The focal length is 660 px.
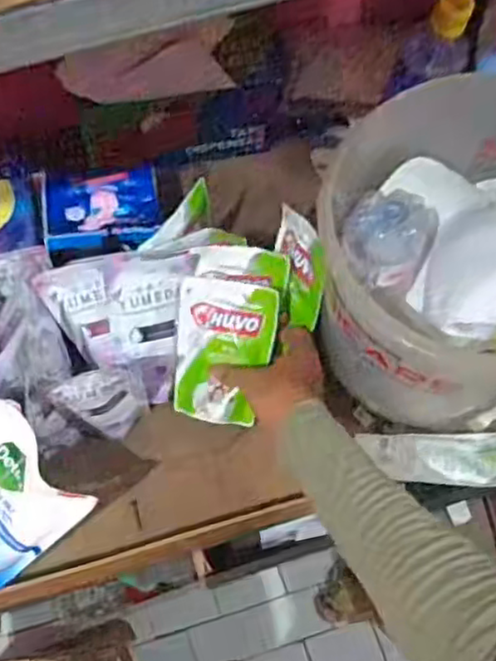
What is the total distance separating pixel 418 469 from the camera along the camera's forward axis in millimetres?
610

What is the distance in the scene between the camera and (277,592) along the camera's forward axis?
132.4 cm

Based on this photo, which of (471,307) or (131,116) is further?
(131,116)

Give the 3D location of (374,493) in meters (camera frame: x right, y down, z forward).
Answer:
(0.094, 0.123, 0.488)

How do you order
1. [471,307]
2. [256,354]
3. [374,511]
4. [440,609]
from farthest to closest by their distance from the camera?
1. [256,354]
2. [471,307]
3. [374,511]
4. [440,609]

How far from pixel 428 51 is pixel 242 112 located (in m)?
0.211

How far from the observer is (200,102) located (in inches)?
30.43

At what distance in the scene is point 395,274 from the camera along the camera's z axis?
557 millimetres

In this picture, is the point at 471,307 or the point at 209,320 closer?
the point at 471,307

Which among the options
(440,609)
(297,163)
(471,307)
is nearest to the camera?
(440,609)

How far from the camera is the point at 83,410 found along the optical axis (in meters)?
0.593

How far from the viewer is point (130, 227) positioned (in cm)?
69.5

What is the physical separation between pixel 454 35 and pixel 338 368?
306mm

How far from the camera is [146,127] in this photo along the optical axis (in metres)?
0.754

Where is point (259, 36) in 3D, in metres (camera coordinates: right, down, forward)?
(0.008, -0.298, 0.774)

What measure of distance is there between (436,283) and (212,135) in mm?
330

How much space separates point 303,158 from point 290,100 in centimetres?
6.3

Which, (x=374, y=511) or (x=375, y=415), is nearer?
(x=374, y=511)

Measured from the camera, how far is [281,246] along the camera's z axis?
692 mm

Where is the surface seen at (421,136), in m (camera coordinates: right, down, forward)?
(0.168, -0.182, 0.721)

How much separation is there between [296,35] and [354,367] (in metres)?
0.364

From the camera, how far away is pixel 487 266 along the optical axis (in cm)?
57.5

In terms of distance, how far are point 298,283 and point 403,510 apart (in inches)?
10.50
